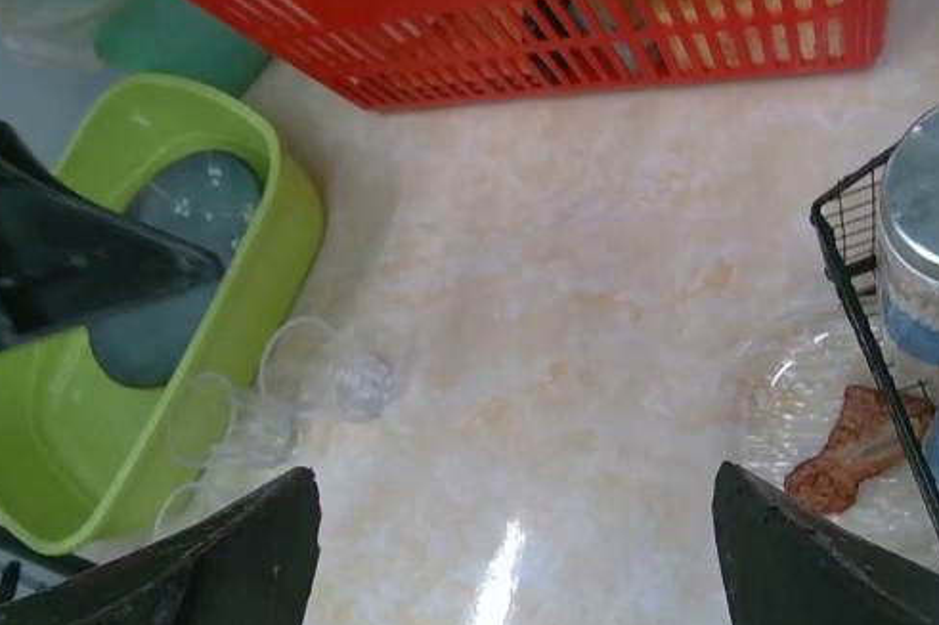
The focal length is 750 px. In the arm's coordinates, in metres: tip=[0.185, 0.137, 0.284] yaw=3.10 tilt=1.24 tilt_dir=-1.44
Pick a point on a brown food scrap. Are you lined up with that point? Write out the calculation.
Brown food scrap: pixel (863, 450)
Going straight down, the gripper lands at: (763, 577)
Offset right in the image ~ 0.057 m
Offset up in the image ~ 0.058 m
Image right, in the arm's axes = (cos(yaw), sin(yaw)) = (cos(3.10), sin(3.10)) = (-0.999, 0.042)
Image up, in the arm's axes = (-sin(yaw), cos(yaw)) = (-0.042, -0.999)
Move = offset right * image right + offset up * image up = 0.057 * (-0.999, 0.042) + 0.058 * (-0.042, -0.999) = (-0.059, -0.056) m
Goal = tip + move = (0.185, 0.137) + (-0.059, -0.056) = (0.126, 0.081) m
Distance to move = sqrt((-0.059)**2 + (-0.056)**2) = 0.081 m
Lined up (within 0.02 m)? 0.081 >= 0.02, so no
